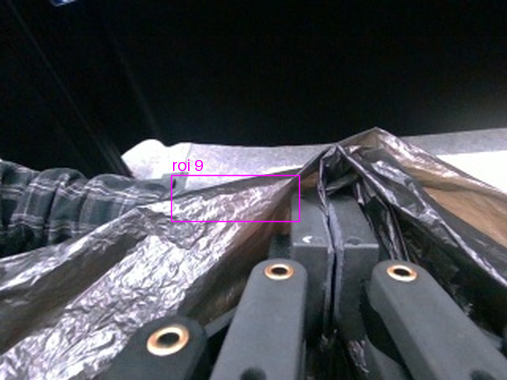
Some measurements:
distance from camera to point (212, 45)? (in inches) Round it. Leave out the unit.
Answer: 43
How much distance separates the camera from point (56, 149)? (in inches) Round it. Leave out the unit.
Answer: 48
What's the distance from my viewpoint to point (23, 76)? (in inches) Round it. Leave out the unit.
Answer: 42
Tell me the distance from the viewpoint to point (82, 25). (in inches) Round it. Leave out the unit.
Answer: 43
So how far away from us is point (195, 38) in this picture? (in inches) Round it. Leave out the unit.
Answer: 43
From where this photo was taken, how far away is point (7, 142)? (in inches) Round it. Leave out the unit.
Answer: 44
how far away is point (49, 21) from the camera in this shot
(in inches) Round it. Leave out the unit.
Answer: 40
